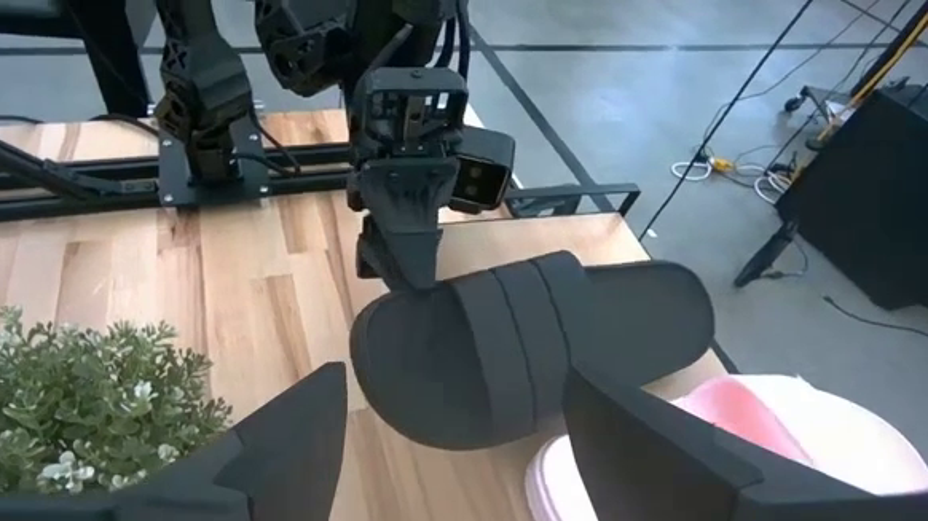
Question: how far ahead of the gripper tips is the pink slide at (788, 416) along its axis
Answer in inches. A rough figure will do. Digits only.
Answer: 6

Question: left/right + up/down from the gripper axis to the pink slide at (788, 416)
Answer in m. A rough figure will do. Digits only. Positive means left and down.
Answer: [-0.20, 0.11]

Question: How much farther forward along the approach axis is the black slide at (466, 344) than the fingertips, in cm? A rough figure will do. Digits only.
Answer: 17

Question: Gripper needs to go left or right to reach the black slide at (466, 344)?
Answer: right

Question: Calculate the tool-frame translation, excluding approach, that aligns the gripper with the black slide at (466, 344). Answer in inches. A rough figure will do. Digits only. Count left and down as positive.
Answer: [-1, 3]

